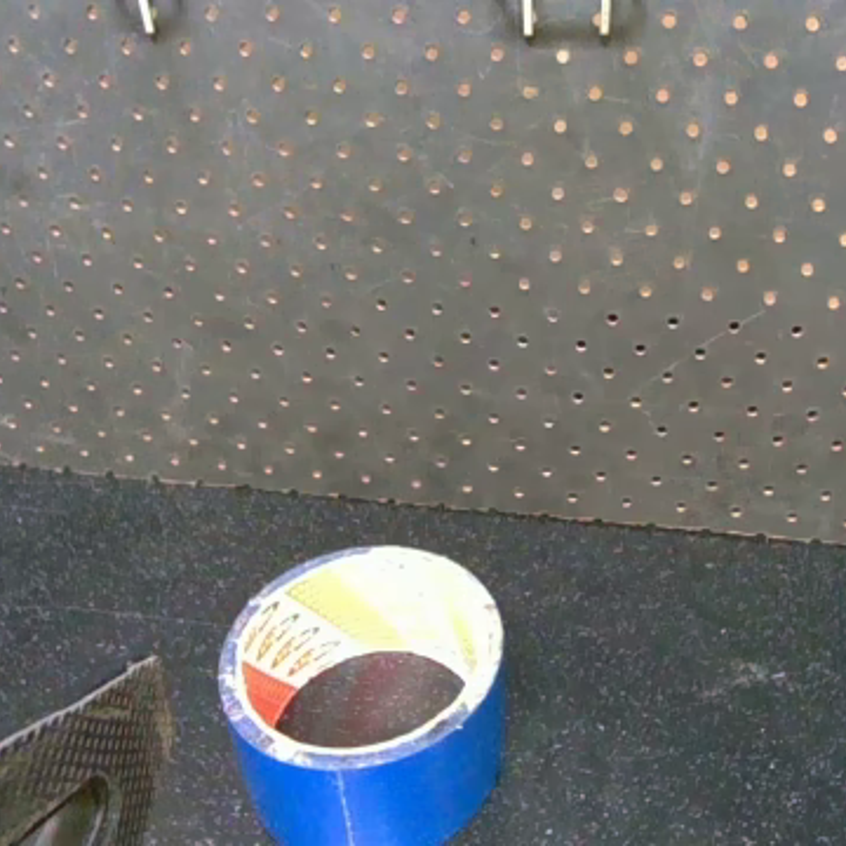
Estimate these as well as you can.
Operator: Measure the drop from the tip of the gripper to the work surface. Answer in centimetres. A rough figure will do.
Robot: 15 cm.
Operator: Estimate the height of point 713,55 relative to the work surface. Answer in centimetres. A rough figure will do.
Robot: 21 cm.
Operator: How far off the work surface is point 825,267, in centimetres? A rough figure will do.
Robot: 13 cm.
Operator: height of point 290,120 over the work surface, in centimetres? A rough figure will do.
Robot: 18 cm.
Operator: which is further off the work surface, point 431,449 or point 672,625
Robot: Point 431,449.
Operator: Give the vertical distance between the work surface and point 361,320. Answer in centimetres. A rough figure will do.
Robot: 9 cm.
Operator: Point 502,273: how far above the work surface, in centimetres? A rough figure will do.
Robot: 12 cm.
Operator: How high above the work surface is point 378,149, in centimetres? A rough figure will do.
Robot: 17 cm.
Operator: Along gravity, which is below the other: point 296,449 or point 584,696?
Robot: Point 584,696.
